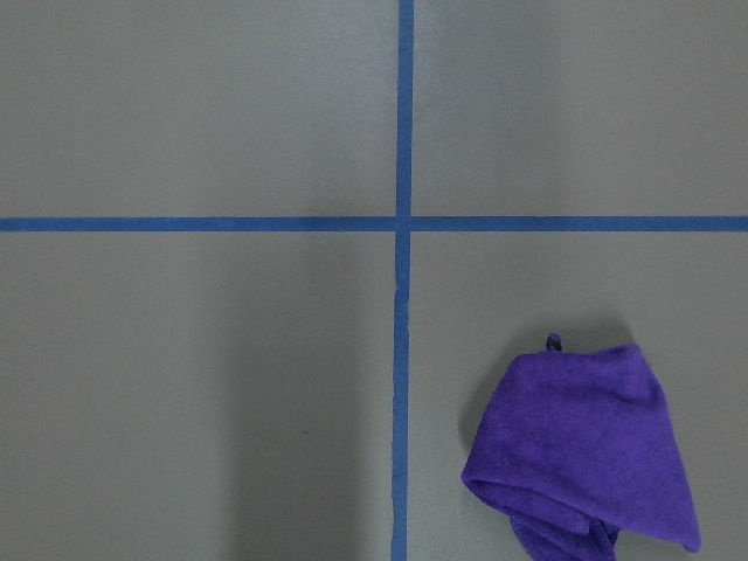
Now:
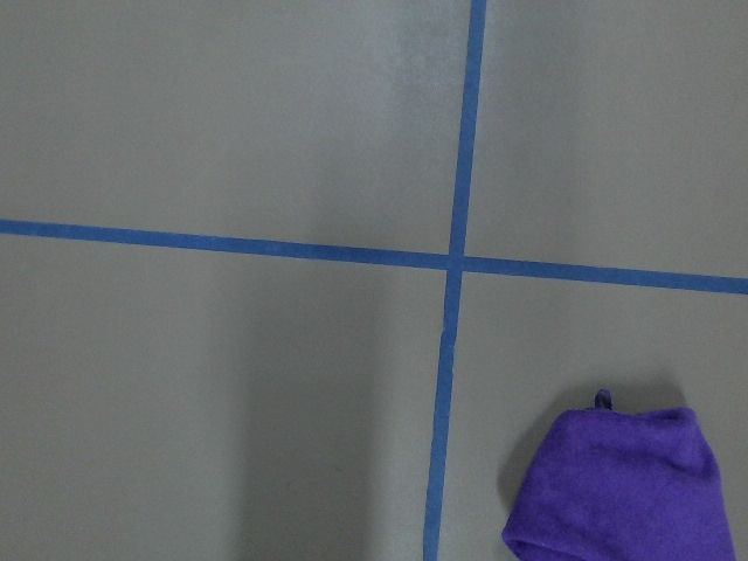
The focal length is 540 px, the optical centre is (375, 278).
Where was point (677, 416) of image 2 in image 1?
[622, 351]
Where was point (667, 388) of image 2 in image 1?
[614, 327]
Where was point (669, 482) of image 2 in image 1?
[616, 413]
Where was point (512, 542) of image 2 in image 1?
[470, 482]
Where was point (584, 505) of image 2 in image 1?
[537, 441]
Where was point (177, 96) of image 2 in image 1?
[122, 84]
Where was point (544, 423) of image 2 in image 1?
[498, 370]
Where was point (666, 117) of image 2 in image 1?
[596, 65]
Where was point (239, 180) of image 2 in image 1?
[189, 161]
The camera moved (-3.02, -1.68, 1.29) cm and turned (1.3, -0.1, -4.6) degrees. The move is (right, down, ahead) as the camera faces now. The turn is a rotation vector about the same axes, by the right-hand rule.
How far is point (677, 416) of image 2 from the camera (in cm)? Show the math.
In image 1: (622, 351)
Lens distortion: small
Corrected for the turn = (622, 351) rotated by (-1.3, 0.1, 4.6) degrees = (617, 383)
Shift in x = 617 − 677 = -60 px
Pixels from centre = 617 − 375 = 242 px
Depth = (focal length × move right − pixels from centre × move ahead) / shift = (540 × (-3.02) − 242 × 1.29) / (-60) = (-1630.8 − 312.18) / (-60) = -1942.98 / (-60) = 32.4 cm
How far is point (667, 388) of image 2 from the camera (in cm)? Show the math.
In image 1: (614, 327)
Lens distortion: small
Corrected for the turn = (614, 327) rotated by (-1.3, 0.1, 4.6) degrees = (611, 359)
Shift in x = 611 − 667 = -56 px
Pixels from centre = 611 − 375 = 236 px
Depth = (focal length × move right − pixels from centre × move ahead) / shift = (540 × (-3.02) − 236 × 1.29) / (-56) = (-1630.8 − 304.44) / (-56) = -1935.24 / (-56) = 34.6 cm
